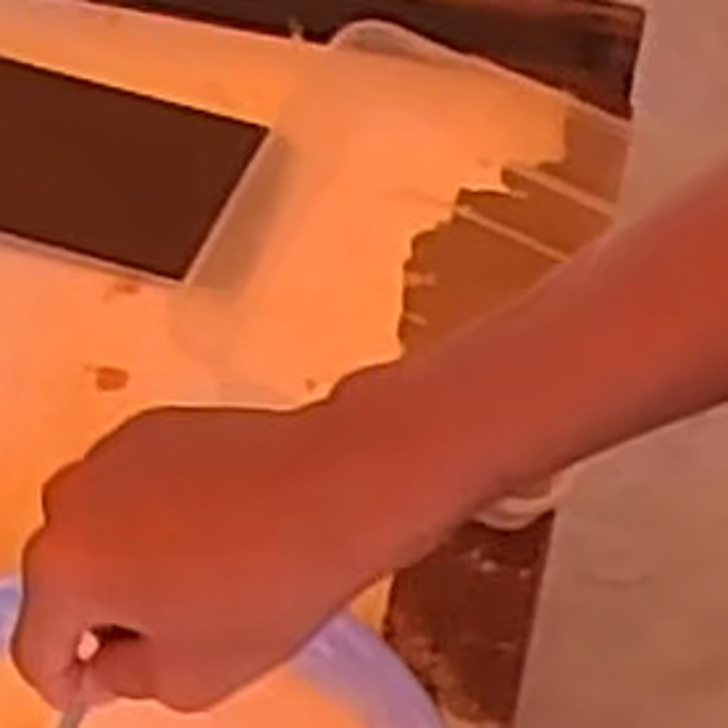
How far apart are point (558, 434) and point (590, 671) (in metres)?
0.99

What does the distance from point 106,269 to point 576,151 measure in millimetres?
186

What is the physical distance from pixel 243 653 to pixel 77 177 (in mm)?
287

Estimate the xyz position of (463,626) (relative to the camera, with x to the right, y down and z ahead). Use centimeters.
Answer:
(3.6, 9.5, 64.4)

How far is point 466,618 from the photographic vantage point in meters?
0.65

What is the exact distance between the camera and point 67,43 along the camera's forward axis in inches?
29.26

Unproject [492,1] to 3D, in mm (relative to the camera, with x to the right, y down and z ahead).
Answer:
(50, -141, 715)

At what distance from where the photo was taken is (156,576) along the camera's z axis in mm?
464

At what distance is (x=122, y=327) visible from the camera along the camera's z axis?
691mm

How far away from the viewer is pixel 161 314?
692 millimetres

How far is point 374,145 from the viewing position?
2.374 ft

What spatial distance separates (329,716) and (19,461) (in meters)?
0.16

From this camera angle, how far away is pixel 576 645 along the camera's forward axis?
1.41m

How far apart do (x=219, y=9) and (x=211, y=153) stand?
6.7 cm

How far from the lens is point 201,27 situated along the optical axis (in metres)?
0.75

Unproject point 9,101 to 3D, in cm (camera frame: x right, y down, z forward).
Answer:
(-14.2, -10.5, 73.4)

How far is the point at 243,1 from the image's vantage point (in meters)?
0.74

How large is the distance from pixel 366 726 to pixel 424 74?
0.28 m
